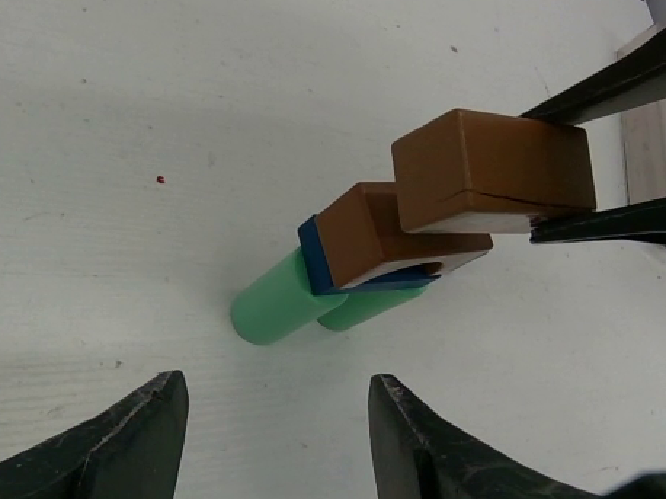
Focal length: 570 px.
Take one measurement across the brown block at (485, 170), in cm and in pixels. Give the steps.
Actual span ≈ 6.4 cm
Opposite edges: (394, 170), (591, 170)
Span in pixels = 591 − 394 = 197 px
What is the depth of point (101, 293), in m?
0.25
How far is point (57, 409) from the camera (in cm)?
22.4
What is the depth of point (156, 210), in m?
0.27
